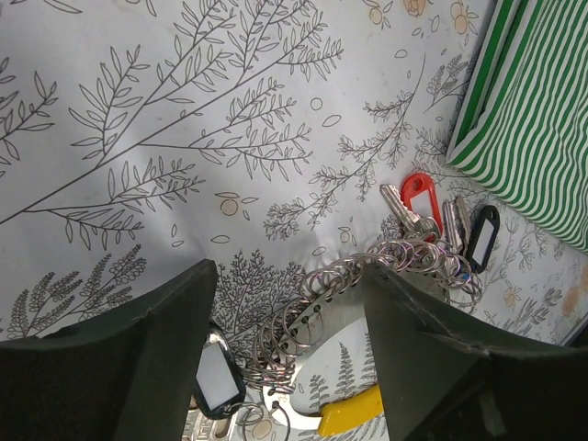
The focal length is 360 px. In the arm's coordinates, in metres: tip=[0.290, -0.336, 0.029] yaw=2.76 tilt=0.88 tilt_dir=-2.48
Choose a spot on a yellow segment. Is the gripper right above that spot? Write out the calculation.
Yellow segment: at (344, 415)
Going straight down, the gripper lands at: (267, 260)
Gap right in the picture ≈ 0.046 m
Gap up in the picture ≈ -0.095 m
Picture right, in the arm's axes = (cos(yaw), sin(yaw)) = (cos(2.76), sin(2.76)) = (-0.928, 0.372)
Picture up, in the arm's axes = (-sin(yaw), cos(yaw)) = (-0.372, -0.928)
Move = gap right × picture right + gap up × picture up = 0.046 × (-0.928, 0.372) + (-0.095) × (-0.372, -0.928) = (-0.007, 0.105) m
Goal = tip + move = (0.290, -0.336) + (-0.007, 0.105) = (0.283, -0.231) m
Length of the move = √((-0.007)² + 0.105²) = 0.105 m
Lined up (within 0.02 m)? 0.105 ≥ 0.02, so no
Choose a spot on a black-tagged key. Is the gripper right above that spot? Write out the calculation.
Black-tagged key: at (484, 233)
Going straight down, the gripper lands at: (267, 260)
Gap right in the picture ≈ 0.154 m
Gap up in the picture ≈ 0.000 m
Picture right, in the arm's axes = (cos(yaw), sin(yaw)) = (cos(2.76), sin(2.76)) = (-0.928, 0.372)
Picture up, in the arm's axes = (-sin(yaw), cos(yaw)) = (-0.372, -0.928)
Move = gap right × picture right + gap up × picture up = 0.154 × (-0.928, 0.372) + 0.000 × (-0.372, -0.928) = (-0.143, 0.057) m
Goal = tip + move = (0.290, -0.336) + (-0.143, 0.057) = (0.147, -0.279) m
Length of the move = √((-0.143)² + 0.057²) = 0.154 m
Lined up (within 0.02 m)? 0.154 ≥ 0.02, so no
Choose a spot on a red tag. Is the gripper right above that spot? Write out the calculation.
Red tag: at (417, 193)
Going straight down, the gripper lands at: (267, 260)
Gap right in the picture ≈ 0.091 m
Gap up in the picture ≈ 0.029 m
Picture right, in the arm's axes = (cos(yaw), sin(yaw)) = (cos(2.76), sin(2.76)) = (-0.928, 0.372)
Picture up, in the arm's axes = (-sin(yaw), cos(yaw)) = (-0.372, -0.928)
Move = gap right × picture right + gap up × picture up = 0.091 × (-0.928, 0.372) + 0.029 × (-0.372, -0.928) = (-0.095, 0.007) m
Goal = tip + move = (0.290, -0.336) + (-0.095, 0.007) = (0.195, -0.329) m
Length of the move = √((-0.095)² + 0.007²) = 0.095 m
Lined up (within 0.02 m)? 0.095 ≥ 0.02, so no
